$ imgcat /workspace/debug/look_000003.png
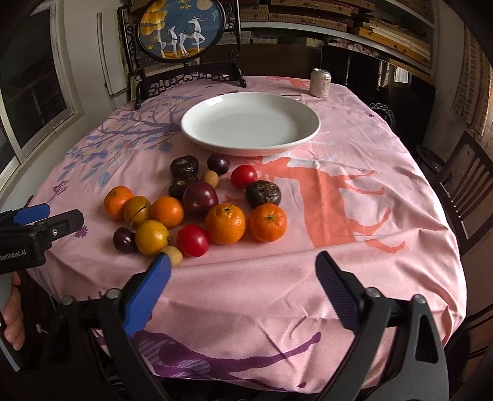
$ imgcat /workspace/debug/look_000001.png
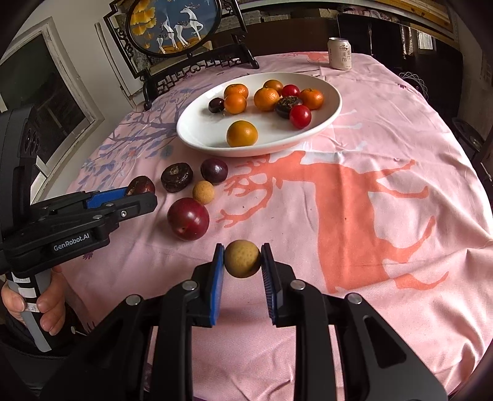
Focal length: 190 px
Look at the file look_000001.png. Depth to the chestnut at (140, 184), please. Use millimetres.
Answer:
166mm or so.
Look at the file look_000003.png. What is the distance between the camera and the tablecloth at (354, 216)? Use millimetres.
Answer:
201mm.
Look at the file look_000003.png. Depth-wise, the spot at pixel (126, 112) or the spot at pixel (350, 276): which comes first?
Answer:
The closer one is the spot at pixel (350, 276).
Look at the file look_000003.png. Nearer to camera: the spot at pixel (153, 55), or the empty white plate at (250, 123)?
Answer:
The empty white plate at (250, 123), I think.
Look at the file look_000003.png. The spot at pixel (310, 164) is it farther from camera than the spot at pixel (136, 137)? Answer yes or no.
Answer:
no
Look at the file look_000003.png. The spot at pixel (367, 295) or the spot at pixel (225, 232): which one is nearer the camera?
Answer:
It looks like the spot at pixel (367, 295) is nearer.
